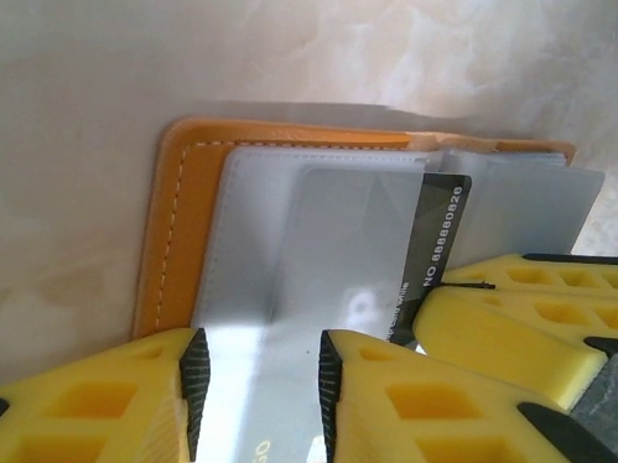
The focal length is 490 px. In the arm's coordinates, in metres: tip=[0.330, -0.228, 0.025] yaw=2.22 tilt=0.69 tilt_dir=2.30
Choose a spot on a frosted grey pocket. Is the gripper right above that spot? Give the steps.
Frosted grey pocket: pixel (253, 230)
Where the gripper would land: (240, 333)
Error right in the picture ~ 0.003 m
Error up in the picture ~ 0.023 m
Picture right, in the arm's axes = (cos(yaw), sin(yaw)) = (cos(2.22), sin(2.22)) = (-0.605, 0.797)
Picture up, in the arm's axes = (-sin(yaw), cos(yaw)) = (-0.797, -0.605)
Move = error right * picture right + error up * picture up = 0.003 * (-0.605, 0.797) + 0.023 * (-0.797, -0.605) = (-0.020, -0.012) m
Target = tip + move = (0.330, -0.228) + (-0.020, -0.012) = (0.310, -0.240) m
Distance to move = sqrt((-0.020)**2 + (-0.012)**2) = 0.023 m
Lined up (within 0.02 m)? 0.023 >= 0.02, so no
